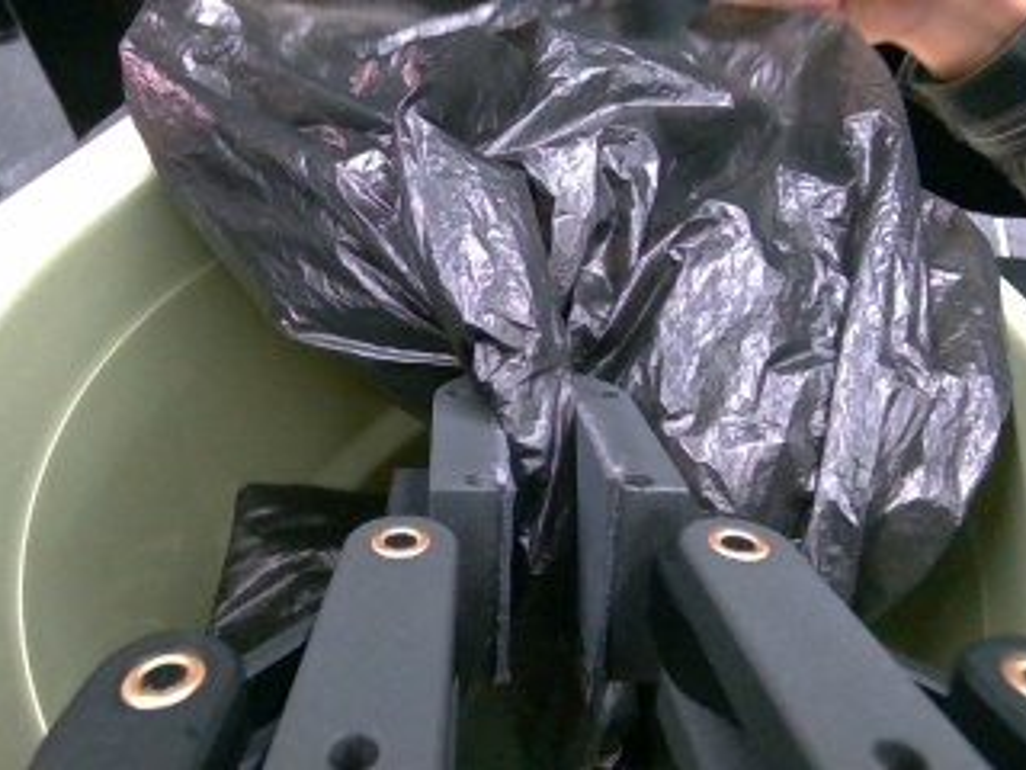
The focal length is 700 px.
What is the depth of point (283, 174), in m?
0.129
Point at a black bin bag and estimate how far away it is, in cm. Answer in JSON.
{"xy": [517, 194], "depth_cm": 12.3}
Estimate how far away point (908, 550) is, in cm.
11.1
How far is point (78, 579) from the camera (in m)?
0.156
